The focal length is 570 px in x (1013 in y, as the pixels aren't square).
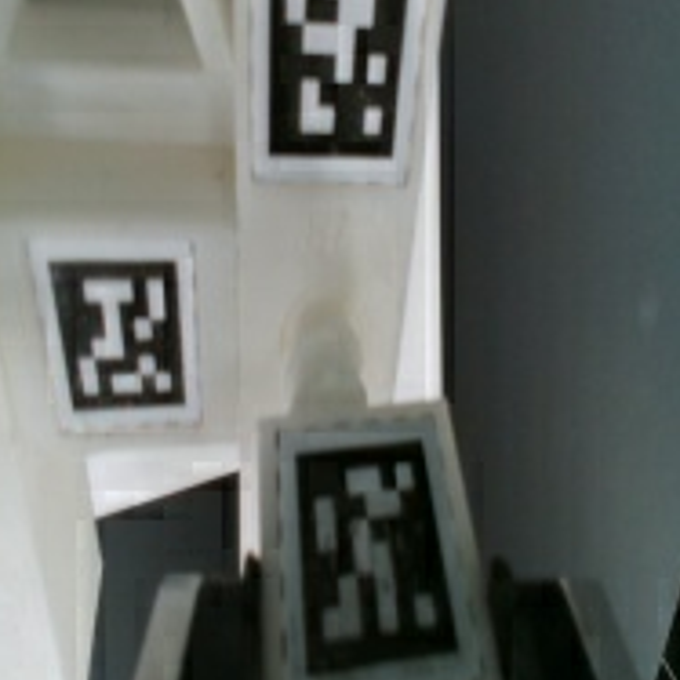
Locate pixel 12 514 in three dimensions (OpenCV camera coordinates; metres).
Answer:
(-0.065, 0.020, 0.117)

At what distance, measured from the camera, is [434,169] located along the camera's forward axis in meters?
0.183

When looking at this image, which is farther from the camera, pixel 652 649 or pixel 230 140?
pixel 652 649

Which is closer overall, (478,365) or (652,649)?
(478,365)

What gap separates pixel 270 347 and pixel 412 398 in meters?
0.126

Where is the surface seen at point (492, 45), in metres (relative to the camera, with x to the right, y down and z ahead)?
(0.052, -0.056, 0.193)

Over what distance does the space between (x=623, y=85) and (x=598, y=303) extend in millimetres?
61

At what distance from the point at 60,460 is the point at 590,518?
268mm

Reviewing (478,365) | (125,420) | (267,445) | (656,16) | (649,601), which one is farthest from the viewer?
(649,601)

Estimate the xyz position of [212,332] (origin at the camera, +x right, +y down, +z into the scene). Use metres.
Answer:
(-0.023, -0.001, 0.104)

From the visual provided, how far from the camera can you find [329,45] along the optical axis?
0.266ft

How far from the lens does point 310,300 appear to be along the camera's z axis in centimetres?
9.9

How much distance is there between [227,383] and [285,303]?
0.017 m

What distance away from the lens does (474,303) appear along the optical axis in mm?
240

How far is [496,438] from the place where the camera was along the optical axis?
27.6cm

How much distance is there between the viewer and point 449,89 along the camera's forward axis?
198 millimetres

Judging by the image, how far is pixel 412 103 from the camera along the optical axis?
0.086 metres

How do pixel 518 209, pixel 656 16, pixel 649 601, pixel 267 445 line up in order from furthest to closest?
pixel 649 601 → pixel 518 209 → pixel 656 16 → pixel 267 445

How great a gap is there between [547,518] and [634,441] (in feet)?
0.158

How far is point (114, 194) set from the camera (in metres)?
0.093

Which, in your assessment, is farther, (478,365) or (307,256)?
(478,365)

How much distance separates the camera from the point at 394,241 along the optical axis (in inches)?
3.79

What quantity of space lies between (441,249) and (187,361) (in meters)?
0.141
